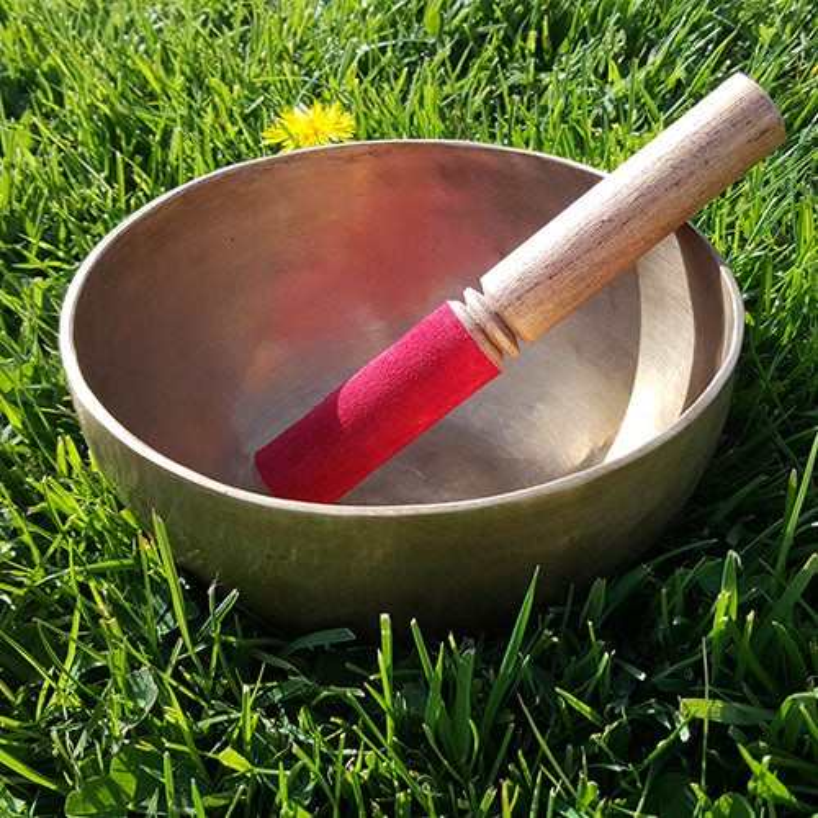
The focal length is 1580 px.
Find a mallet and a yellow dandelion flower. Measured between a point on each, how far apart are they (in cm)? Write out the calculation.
Mallet: pixel (521, 295), depth ≈ 46.2 cm
Yellow dandelion flower: pixel (310, 128), depth ≈ 64.6 cm
Gap in the image plane ≈ 11.0 cm
Depth gap = 64.6 - 46.2 = 18.4 cm
Distance = √(gap in the image plane² + depth gap²) = √(11.0² + 18.4²) = 21.4 cm
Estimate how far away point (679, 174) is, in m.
0.454
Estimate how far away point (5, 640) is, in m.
0.473
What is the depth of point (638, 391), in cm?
51.5
